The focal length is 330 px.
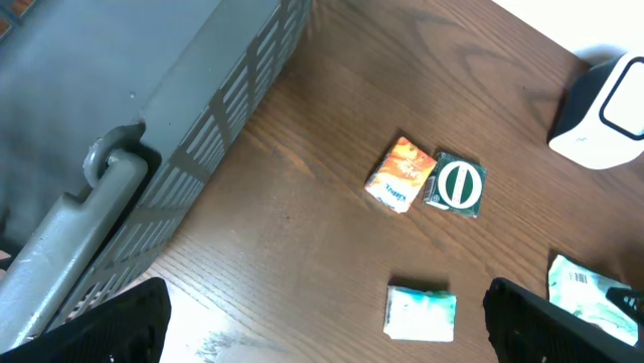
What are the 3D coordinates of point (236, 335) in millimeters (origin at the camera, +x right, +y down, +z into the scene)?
(-95, 164, 350)

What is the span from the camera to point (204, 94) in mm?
177

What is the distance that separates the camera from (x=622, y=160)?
1.352 feet

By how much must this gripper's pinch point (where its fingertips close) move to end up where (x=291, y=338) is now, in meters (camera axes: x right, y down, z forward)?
(-0.036, 0.138, 0.264)

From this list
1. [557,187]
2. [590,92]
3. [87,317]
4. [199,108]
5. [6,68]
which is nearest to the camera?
[87,317]

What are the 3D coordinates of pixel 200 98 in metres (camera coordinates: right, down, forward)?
(-0.067, -0.045, 0.176)

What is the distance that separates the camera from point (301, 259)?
0.37 m

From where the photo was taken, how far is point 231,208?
0.37m

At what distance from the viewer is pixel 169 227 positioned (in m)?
0.30

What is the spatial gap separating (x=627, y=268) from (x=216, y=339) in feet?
1.77

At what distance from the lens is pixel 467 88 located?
43.5 cm

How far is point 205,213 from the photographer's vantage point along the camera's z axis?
1.182ft

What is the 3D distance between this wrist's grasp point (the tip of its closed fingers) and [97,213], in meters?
0.12

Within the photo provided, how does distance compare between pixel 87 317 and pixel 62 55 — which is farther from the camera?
pixel 62 55

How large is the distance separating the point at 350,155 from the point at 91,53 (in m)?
0.31

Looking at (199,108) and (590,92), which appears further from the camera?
(590,92)

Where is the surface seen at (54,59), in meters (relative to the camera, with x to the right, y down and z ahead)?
(-0.294, -0.133, 0.352)

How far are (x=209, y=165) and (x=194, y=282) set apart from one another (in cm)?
13.8

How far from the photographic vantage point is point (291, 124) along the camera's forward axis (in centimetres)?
38.9

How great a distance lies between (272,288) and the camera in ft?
1.19

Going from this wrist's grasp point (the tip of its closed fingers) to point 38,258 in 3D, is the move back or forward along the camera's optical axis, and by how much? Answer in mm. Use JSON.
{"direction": "forward", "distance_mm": 45}

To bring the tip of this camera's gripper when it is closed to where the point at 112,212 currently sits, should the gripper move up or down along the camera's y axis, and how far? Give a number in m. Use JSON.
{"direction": "up", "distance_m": 0.020}

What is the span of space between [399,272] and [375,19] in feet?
1.06

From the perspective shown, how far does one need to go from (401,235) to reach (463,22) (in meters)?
0.30

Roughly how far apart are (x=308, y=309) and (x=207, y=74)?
279 mm

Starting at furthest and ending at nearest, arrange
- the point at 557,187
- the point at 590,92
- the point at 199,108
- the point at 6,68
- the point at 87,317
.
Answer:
the point at 557,187, the point at 590,92, the point at 6,68, the point at 199,108, the point at 87,317

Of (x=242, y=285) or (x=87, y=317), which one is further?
(x=242, y=285)
